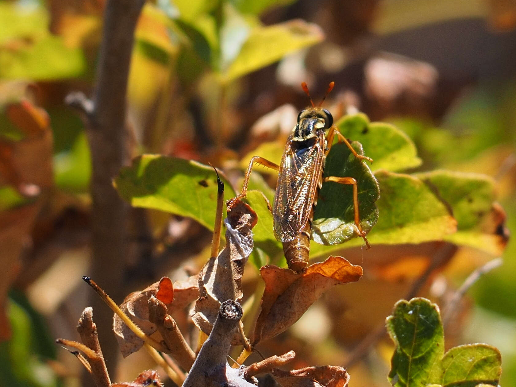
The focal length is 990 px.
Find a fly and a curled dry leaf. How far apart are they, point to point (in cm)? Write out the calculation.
Fly: pixel (304, 181), depth ≈ 10.2 cm
Curled dry leaf: pixel (226, 267), depth ≈ 7.9 cm
Gap in the image plane ≈ 0.9 cm
Depth gap = 10.2 − 7.9 = 2.3 cm
Straight-line distance = √(gap in the image plane² + depth gap²) = √(0.9² + 2.3²) = 2.5 cm
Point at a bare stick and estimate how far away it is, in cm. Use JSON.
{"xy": [218, 215], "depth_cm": 8.2}
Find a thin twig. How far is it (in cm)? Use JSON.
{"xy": [410, 294], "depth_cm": 10.9}
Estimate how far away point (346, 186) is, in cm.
9.5
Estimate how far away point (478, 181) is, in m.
0.10
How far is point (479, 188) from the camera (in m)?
0.10
